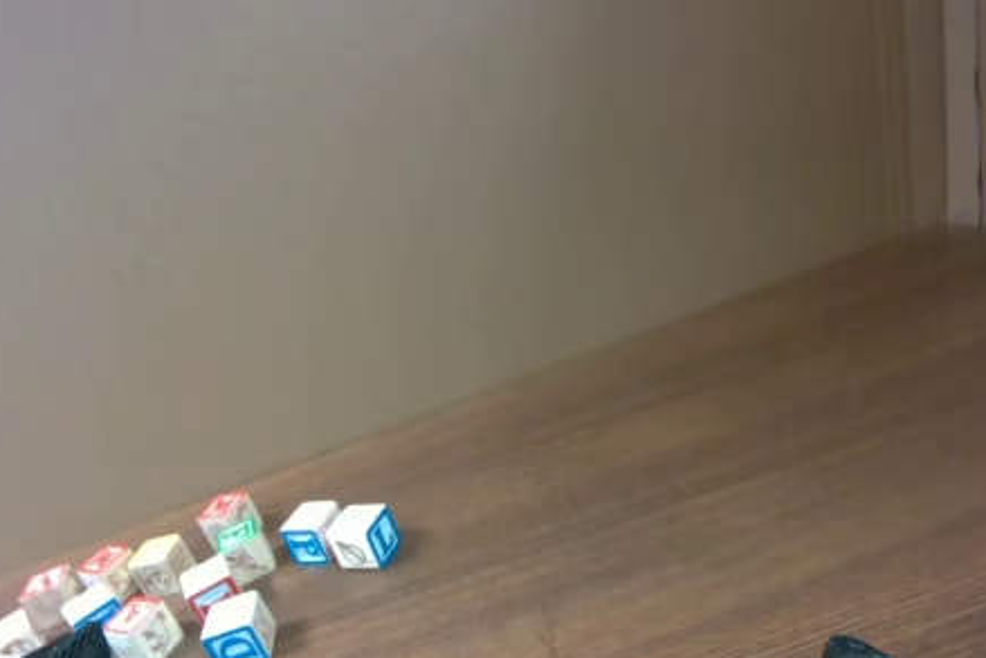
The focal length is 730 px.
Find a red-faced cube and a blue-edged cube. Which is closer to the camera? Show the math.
Red-faced cube: at (207, 582), depth ≈ 45.0 cm
Blue-edged cube: at (236, 636), depth ≈ 40.2 cm
Comparison: 40.2 < 45.0
Closer to the camera: blue-edged cube
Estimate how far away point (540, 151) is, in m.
0.583
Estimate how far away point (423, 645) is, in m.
0.383
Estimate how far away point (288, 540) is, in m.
0.483
